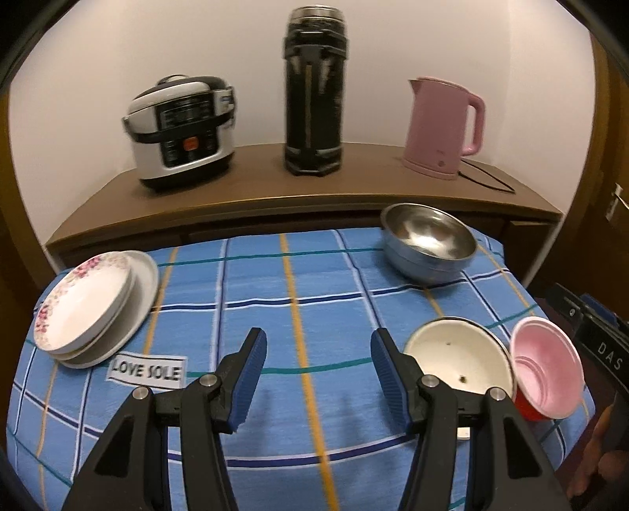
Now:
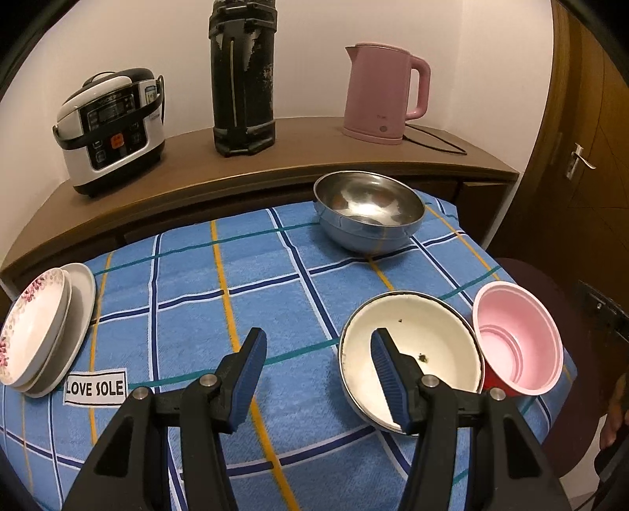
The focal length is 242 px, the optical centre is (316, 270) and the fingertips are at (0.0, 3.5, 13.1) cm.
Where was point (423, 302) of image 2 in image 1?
[469, 328]
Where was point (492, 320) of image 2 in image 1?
[525, 352]
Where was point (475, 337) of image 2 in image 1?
[510, 363]
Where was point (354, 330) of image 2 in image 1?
[413, 346]
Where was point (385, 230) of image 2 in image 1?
[440, 262]
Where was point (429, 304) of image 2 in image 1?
[474, 330]
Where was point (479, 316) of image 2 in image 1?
[515, 347]
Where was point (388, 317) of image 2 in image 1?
[438, 340]
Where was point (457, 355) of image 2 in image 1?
[493, 378]
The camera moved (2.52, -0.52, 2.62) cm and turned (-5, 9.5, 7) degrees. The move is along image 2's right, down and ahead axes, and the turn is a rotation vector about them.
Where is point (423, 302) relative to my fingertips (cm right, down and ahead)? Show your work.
In image 1: (469, 328)
Lens distortion: too large to triangulate
Depth ≈ 17.0 cm
Right of the camera ≈ 8.1 cm
Down from the camera ≈ 2.4 cm
Offset = (right, down, depth) - fingertips = (8.1, 2.4, 17.0) - (0.0, 3.5, 13.1) = (8.1, -1.1, 3.9) cm
Between the fingers? no
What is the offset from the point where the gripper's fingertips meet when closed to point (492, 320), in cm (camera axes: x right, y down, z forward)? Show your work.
In image 1: (525, 352)
Lens distortion: too large to triangulate
Depth ≈ 19.6 cm
Right of the camera ≈ 18.0 cm
Down from the camera ≈ 5.1 cm
Offset = (right, down, depth) - fingertips = (18.0, 5.1, 19.6) - (0.0, 3.5, 13.1) = (18.0, 1.6, 6.5) cm
Between the fingers? no
